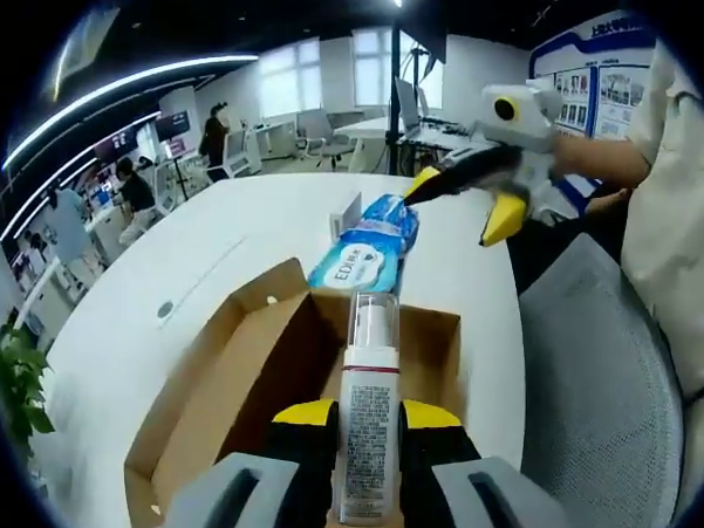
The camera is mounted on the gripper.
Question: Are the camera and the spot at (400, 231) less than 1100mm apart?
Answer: Yes

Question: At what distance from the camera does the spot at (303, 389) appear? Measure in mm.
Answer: Roughly 235mm

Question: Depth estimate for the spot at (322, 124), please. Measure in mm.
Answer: Roughly 2806mm

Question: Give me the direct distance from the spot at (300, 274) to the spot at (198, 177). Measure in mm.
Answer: Roughly 2846mm

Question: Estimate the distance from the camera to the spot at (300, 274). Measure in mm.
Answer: Roughly 257mm

